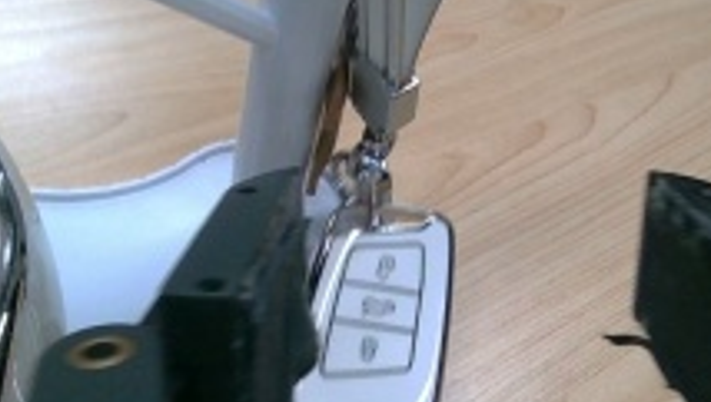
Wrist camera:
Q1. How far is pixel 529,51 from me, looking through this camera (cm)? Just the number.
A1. 33.3

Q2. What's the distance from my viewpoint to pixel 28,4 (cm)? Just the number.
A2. 27.2

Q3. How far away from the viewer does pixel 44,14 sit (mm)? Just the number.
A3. 270

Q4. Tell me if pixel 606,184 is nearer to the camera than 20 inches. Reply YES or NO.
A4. YES

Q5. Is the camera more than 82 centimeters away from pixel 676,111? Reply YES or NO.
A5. NO

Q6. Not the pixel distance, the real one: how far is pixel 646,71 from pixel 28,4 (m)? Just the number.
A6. 0.272

